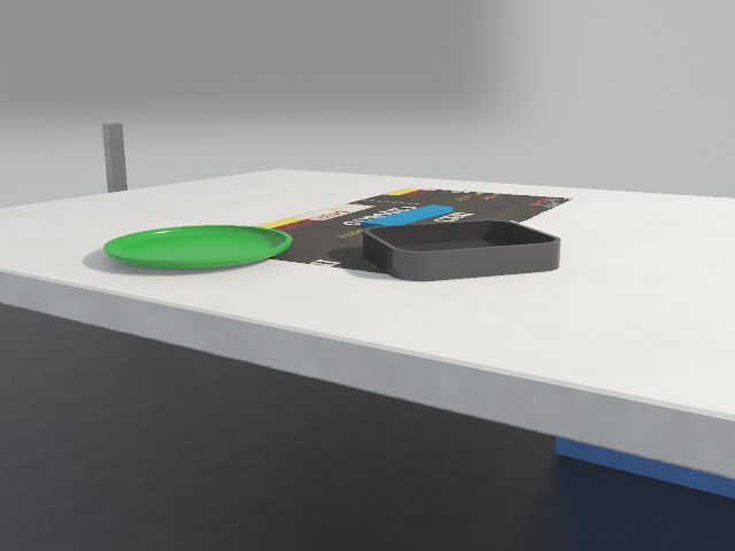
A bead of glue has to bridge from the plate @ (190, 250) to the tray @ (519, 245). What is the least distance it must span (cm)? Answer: approx. 6.0cm
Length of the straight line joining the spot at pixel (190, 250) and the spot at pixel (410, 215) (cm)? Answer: approx. 25.6cm
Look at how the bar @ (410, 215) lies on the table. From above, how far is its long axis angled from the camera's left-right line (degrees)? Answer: approx. 54 deg
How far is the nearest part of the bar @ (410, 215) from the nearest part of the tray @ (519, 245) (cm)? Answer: approx. 9.2cm
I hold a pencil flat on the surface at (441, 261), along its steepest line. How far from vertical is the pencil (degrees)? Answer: approx. 0 deg
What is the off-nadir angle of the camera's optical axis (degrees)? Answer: approx. 76 deg
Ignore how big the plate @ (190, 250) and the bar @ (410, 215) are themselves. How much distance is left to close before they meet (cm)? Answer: approx. 10.9cm
